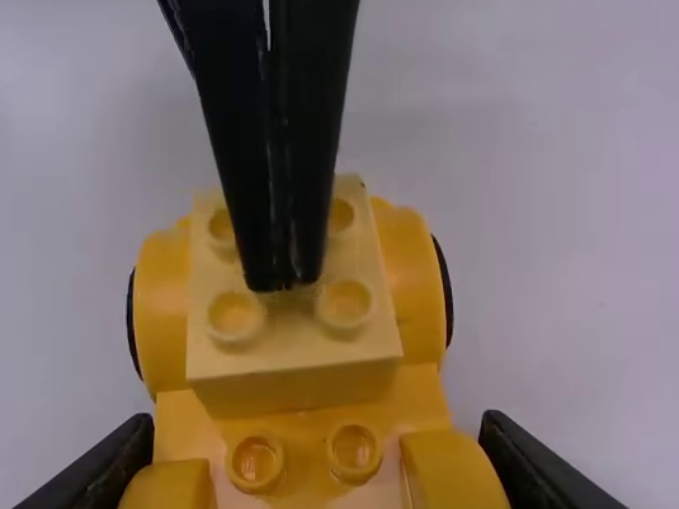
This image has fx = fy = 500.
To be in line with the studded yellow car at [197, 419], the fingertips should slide 0.022 m to the left.
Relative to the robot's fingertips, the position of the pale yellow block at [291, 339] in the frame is higher.
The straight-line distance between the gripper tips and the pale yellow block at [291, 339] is 0.030 m.
